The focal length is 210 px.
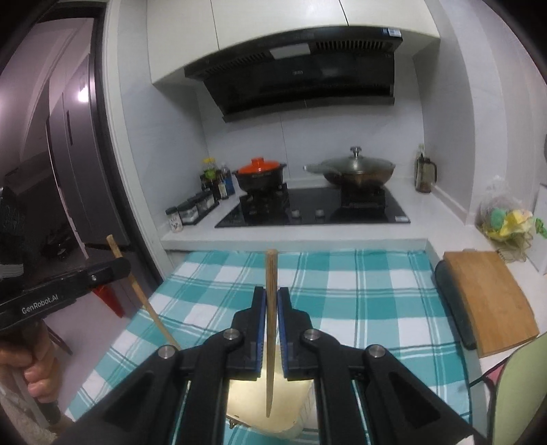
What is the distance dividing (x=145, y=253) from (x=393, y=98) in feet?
4.359

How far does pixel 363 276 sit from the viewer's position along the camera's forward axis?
52.0cm

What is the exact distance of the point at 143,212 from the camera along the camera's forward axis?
736mm

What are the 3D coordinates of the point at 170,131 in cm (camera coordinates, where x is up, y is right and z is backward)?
(51.2, -48.5, -84.4)

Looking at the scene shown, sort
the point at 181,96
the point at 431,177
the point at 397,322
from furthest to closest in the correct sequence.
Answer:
1. the point at 181,96
2. the point at 431,177
3. the point at 397,322

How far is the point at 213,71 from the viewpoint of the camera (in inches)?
26.36

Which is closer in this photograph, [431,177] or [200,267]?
[200,267]

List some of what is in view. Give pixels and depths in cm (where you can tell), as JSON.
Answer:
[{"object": "cream tray", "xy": [246, 393]}, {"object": "checked cloth", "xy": [359, 301], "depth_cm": 44.9}]

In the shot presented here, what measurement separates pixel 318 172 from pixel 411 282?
0.400 meters

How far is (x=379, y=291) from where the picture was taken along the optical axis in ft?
1.501

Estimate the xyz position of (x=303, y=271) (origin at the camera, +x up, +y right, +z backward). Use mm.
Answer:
(-98, 95, -586)

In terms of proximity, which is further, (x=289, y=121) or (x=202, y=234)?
(x=289, y=121)

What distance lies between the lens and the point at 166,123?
0.811 meters

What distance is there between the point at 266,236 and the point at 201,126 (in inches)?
33.41

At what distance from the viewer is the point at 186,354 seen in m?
0.071

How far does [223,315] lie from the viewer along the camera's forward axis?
0.490m

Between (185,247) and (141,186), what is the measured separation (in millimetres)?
317

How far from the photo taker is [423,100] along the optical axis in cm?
65.5
